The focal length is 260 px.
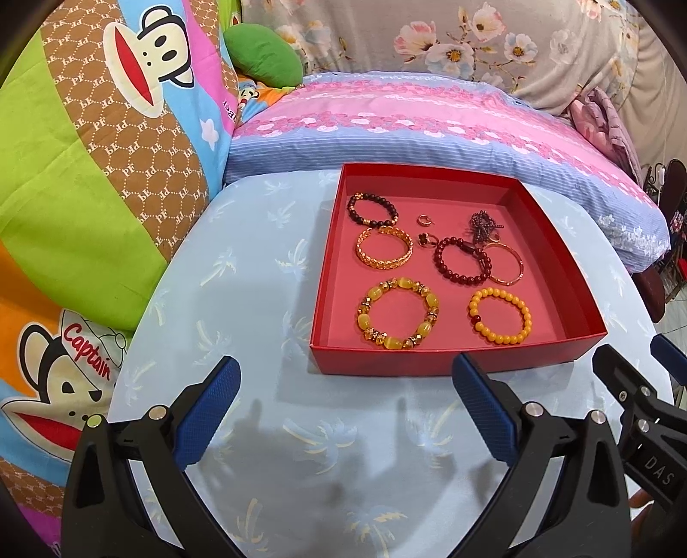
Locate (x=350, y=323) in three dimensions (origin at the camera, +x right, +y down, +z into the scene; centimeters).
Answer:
(0.6, 3.7, 21.8)

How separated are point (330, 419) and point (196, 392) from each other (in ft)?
0.412

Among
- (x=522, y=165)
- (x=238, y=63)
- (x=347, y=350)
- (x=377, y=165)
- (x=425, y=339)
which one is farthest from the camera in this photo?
(x=238, y=63)

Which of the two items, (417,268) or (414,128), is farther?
(414,128)

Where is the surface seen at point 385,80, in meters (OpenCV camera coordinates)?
(0.160, -0.752, 0.789)

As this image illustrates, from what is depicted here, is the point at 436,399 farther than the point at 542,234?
No

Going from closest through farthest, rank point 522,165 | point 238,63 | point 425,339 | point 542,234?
point 425,339
point 542,234
point 522,165
point 238,63

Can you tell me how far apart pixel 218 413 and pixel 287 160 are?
44.3cm

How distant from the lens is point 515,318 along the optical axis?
0.678ft

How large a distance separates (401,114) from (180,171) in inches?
18.10

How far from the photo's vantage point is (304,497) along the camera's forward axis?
0.132 meters

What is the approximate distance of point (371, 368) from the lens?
0.175 meters

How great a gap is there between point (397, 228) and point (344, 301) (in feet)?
0.350

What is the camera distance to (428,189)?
1.055 ft

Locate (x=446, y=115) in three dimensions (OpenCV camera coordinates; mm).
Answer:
(250, -396, 515)

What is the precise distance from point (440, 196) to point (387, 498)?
0.339 meters

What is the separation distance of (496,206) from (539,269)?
121 mm

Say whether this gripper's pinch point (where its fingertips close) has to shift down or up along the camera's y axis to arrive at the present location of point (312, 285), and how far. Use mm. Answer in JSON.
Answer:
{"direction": "up", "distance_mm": 28}

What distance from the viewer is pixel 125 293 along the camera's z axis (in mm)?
223

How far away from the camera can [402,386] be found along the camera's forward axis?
0.599 ft

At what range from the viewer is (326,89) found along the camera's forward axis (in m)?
0.703

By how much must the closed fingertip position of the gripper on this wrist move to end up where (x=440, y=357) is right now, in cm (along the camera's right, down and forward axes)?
(6.3, 1.6, 2.7)

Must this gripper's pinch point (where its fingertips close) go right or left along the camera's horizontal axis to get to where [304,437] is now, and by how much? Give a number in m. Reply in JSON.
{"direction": "left", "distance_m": 0.028}

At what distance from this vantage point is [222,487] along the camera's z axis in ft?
0.432

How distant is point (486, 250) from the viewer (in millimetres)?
268

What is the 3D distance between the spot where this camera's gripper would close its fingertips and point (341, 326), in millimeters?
86

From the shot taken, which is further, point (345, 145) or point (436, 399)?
point (345, 145)
